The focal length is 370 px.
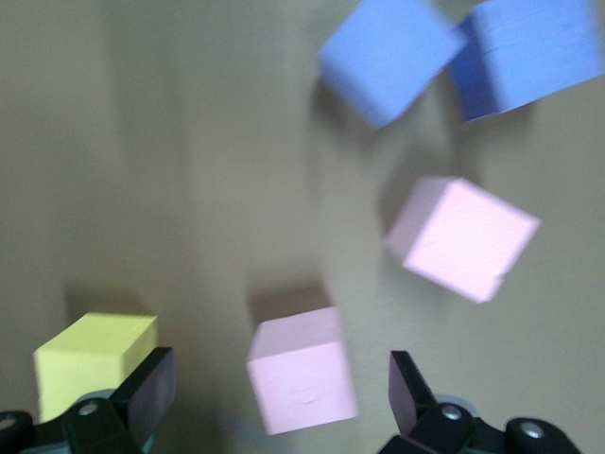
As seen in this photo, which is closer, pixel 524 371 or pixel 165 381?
pixel 165 381

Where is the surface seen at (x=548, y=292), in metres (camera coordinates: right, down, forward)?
(0.199, 0.051, 0.298)

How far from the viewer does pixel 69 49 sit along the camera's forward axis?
0.265 m

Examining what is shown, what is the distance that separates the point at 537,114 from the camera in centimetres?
27.1

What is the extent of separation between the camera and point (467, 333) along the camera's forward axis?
30.5cm

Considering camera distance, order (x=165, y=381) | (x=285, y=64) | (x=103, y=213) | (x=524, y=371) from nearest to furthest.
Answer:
(x=165, y=381)
(x=285, y=64)
(x=103, y=213)
(x=524, y=371)

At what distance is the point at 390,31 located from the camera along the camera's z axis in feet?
0.679

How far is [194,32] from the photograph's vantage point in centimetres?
26.2

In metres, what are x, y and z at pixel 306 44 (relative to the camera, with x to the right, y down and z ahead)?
(0.001, -0.134, 0.263)

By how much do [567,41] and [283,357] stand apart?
256mm

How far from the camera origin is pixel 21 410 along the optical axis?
12.69 inches

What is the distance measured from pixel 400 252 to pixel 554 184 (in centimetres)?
14.2

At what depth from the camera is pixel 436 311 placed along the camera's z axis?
0.302 metres

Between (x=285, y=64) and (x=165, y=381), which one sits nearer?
(x=165, y=381)

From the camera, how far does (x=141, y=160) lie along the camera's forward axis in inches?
11.00

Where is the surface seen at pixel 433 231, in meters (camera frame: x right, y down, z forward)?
(0.079, 0.000, 0.225)

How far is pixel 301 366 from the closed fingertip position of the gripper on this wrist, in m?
0.087

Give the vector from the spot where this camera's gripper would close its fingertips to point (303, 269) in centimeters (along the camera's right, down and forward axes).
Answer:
(0.9, -3.2, 13.1)

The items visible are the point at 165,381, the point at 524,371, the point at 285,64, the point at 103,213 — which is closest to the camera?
the point at 165,381

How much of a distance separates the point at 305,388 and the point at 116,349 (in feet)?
0.442

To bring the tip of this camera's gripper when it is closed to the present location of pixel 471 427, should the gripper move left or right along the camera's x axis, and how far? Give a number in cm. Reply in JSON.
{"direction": "right", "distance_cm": 5.6}

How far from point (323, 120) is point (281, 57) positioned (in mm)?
54

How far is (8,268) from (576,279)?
1.520 ft

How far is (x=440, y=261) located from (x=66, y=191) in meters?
0.281

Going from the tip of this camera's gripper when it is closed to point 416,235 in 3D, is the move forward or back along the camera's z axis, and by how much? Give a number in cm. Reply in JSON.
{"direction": "forward", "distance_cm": 7.0}

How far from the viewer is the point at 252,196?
0.933 ft

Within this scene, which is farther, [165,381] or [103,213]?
[103,213]
